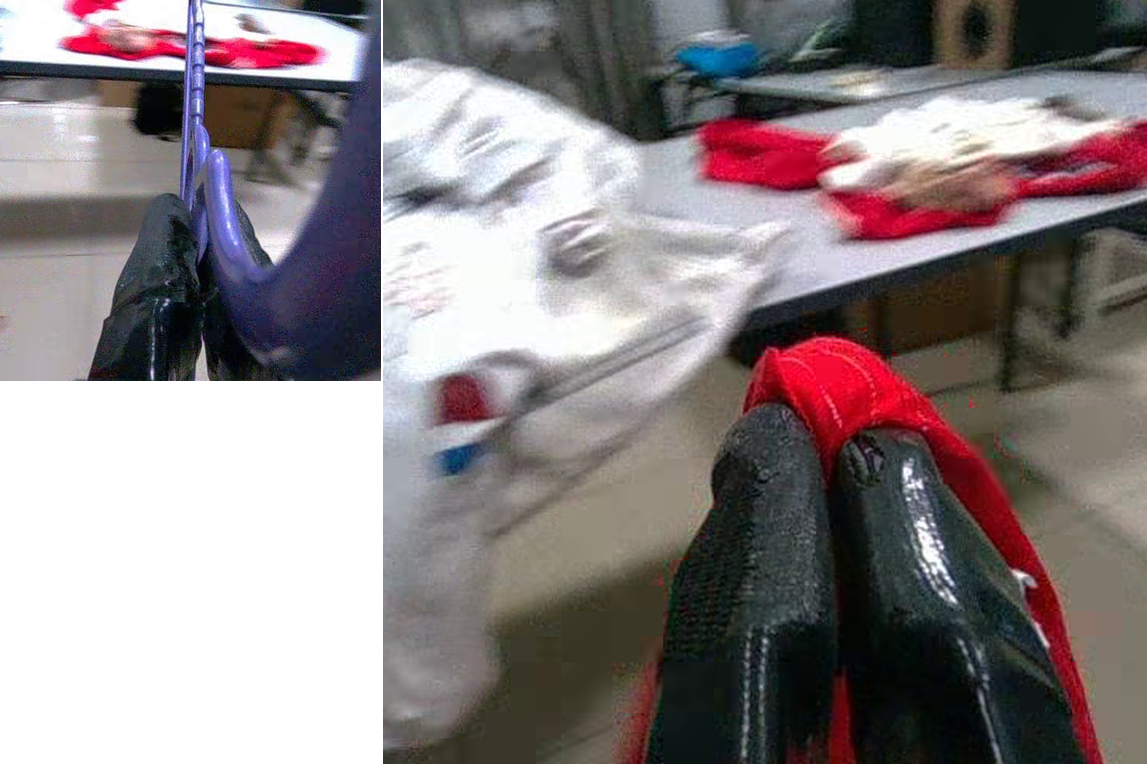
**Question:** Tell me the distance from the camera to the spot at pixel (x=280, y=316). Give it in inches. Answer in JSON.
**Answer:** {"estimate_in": 2.4}

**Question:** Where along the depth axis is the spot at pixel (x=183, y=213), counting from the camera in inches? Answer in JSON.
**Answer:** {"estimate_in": 3.0}

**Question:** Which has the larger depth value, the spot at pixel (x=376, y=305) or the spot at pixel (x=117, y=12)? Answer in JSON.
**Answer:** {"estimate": "spot at pixel (x=117, y=12)"}

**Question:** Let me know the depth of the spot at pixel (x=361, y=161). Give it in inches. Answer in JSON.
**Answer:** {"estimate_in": 2.2}

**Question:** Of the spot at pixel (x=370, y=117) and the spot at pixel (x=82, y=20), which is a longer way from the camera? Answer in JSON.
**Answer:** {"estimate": "spot at pixel (x=82, y=20)"}

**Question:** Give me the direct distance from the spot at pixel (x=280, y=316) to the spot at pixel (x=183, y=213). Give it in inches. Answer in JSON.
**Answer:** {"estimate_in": 1.2}

